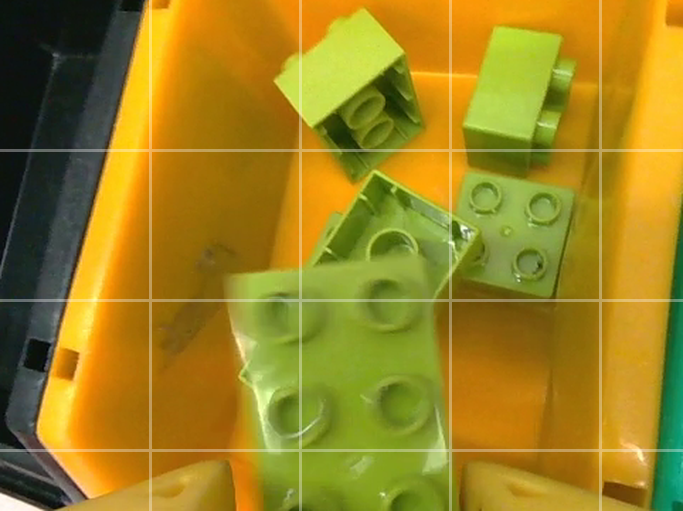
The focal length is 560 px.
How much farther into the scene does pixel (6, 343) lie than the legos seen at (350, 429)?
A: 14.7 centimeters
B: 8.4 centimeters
A
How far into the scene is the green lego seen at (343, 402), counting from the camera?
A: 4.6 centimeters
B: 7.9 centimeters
B
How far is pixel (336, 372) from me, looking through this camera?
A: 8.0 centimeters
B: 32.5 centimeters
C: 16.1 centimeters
A
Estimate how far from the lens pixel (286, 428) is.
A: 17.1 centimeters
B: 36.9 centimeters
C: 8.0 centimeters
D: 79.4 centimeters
C
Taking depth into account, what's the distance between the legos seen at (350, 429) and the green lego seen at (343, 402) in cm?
0.4 centimeters
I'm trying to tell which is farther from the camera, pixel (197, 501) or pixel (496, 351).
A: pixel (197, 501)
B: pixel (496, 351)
B
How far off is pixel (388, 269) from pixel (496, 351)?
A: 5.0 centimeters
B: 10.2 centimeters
B
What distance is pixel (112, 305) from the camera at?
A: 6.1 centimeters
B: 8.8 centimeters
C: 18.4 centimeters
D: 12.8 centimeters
D
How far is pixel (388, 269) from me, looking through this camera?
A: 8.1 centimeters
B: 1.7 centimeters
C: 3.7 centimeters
A
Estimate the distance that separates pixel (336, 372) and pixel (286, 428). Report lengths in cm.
1.1 centimeters
